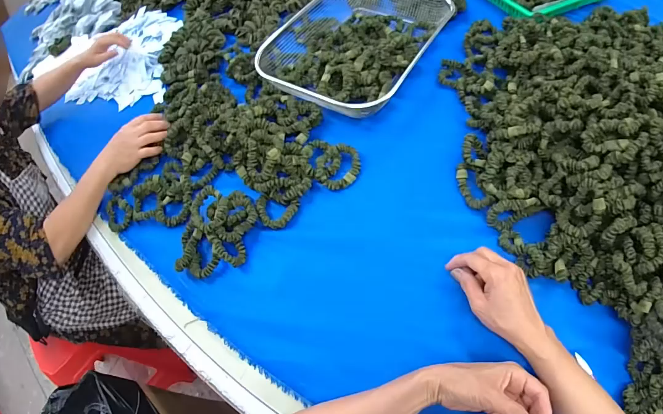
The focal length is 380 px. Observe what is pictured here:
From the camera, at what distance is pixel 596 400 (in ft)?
0.94

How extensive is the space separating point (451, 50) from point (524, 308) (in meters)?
0.53

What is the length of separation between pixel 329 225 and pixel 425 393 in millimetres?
256

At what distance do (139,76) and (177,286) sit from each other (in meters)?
0.56

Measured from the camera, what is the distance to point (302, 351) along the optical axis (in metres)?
0.44

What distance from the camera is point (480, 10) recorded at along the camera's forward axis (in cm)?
74.1

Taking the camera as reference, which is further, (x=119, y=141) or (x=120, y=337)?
(x=120, y=337)

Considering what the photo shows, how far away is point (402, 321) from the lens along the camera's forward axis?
1.450ft

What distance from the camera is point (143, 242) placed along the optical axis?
561 mm

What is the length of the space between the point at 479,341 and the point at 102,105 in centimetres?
94.8

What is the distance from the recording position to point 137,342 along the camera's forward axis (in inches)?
35.27

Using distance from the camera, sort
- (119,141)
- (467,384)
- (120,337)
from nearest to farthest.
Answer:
(467,384) < (119,141) < (120,337)

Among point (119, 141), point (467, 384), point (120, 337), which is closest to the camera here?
point (467, 384)

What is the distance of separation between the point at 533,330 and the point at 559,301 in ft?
0.30

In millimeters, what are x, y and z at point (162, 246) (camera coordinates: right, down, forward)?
(-267, 62, 548)

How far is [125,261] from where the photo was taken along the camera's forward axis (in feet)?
1.80

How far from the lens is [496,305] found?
0.37 m

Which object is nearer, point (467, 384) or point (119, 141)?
point (467, 384)

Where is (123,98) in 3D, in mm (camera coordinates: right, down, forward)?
(-513, -241, 782)

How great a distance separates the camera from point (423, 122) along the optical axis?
1.944 ft

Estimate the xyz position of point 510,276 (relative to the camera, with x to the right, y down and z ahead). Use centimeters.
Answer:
(19.0, 7.8, 37.4)

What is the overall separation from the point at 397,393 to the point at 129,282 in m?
0.43
